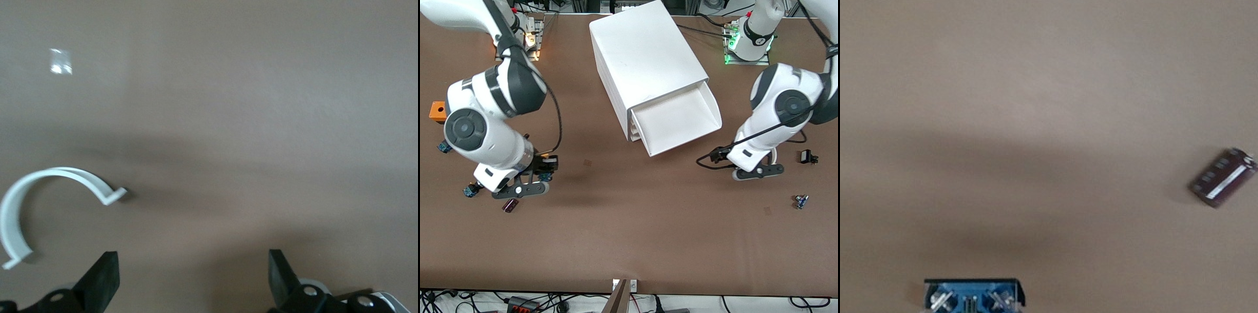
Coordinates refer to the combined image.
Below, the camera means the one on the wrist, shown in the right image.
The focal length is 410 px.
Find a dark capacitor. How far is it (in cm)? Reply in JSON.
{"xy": [1222, 176], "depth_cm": 36.3}
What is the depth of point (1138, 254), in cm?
40.8
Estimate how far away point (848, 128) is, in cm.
39.9
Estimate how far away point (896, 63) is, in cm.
38.3
